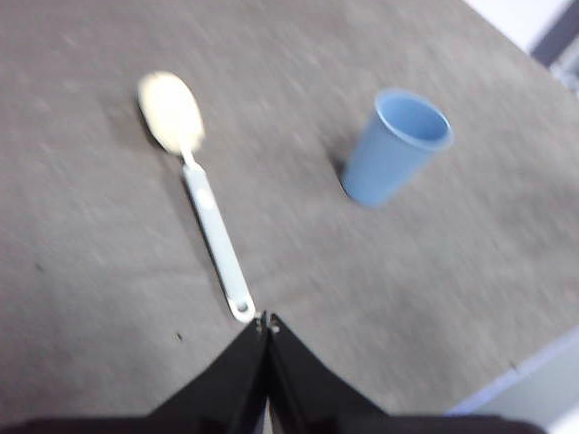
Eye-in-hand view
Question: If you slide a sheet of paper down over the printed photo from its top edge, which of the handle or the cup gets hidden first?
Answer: The cup

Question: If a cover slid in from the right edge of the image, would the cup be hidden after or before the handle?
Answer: Before

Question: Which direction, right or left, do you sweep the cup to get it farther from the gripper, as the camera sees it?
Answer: Right

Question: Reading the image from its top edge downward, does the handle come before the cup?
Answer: No

